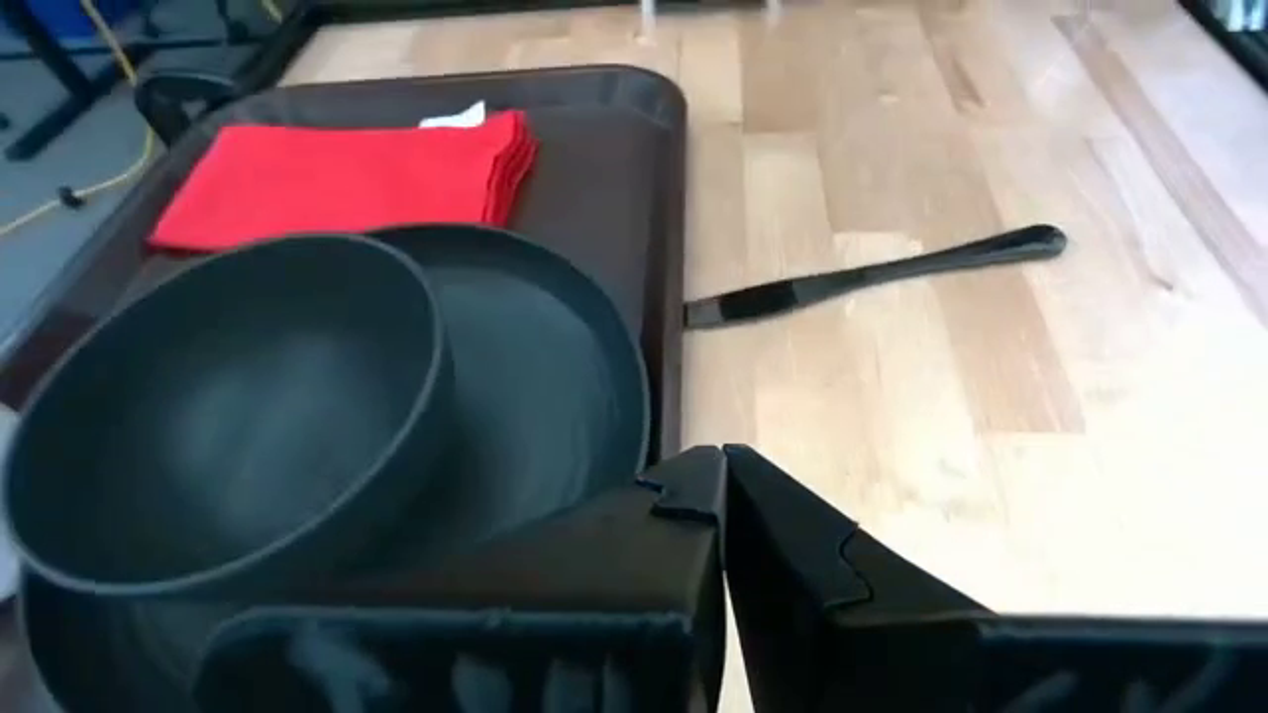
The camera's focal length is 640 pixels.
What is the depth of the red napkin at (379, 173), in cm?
43.3
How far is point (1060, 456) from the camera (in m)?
0.27
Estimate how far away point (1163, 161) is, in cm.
37.6
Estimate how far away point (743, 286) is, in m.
0.35
